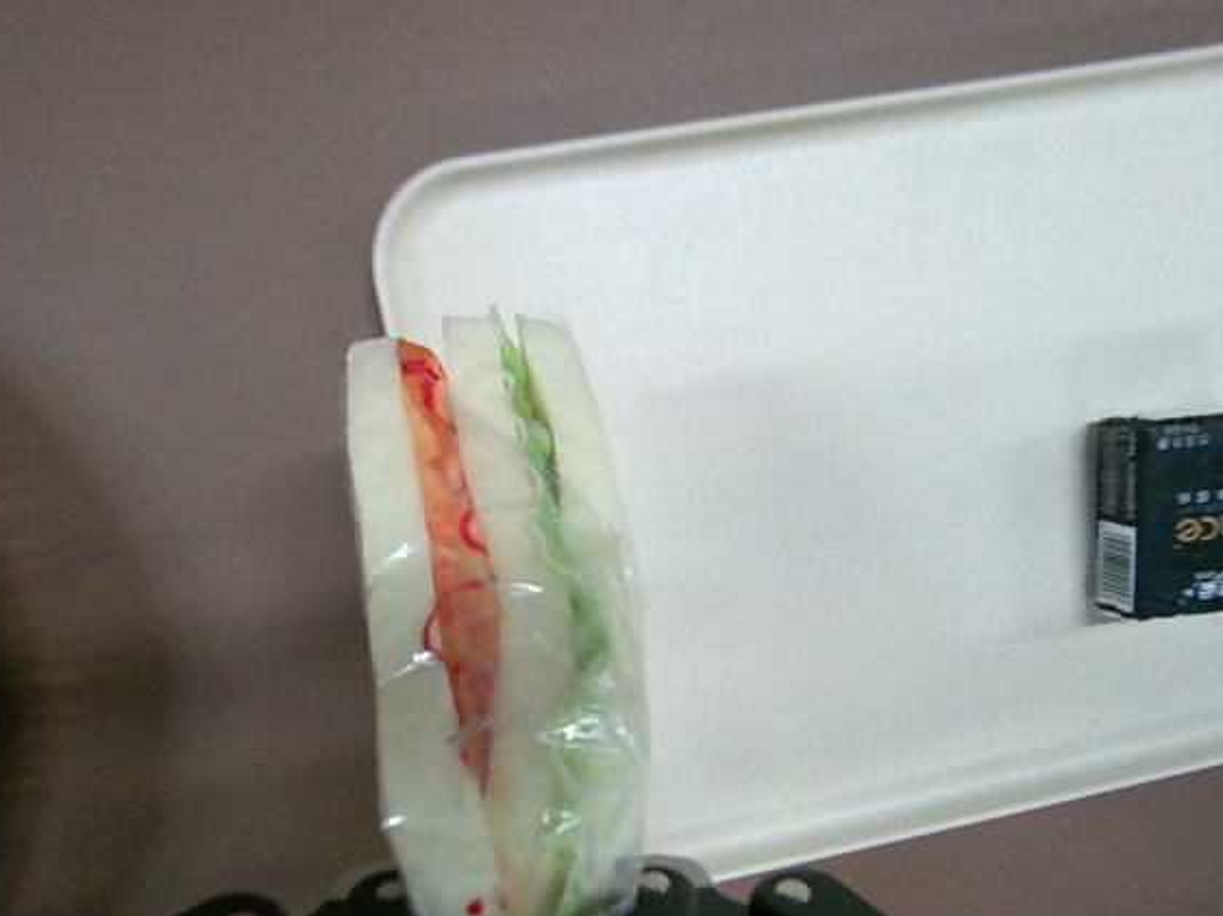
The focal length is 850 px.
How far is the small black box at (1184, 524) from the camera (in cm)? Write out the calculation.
Actual size: about 7.0 cm
Edges: (1184, 418), (1184, 614)
Apparent size = 614 - 418 = 196 px
Distance = focal length * actual size / apparent size = 850 * 7.0 / 196 = 30.4 cm
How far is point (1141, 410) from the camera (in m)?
0.31
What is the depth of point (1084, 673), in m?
0.33
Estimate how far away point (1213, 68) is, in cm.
29.8
